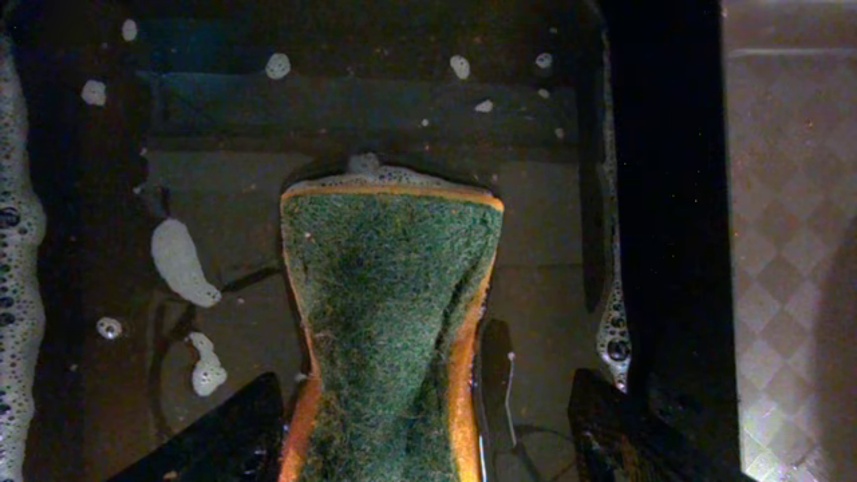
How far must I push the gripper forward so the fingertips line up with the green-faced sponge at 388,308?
1.3 cm
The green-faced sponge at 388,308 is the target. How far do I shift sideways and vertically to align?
left 0.9 cm; up 1.4 cm
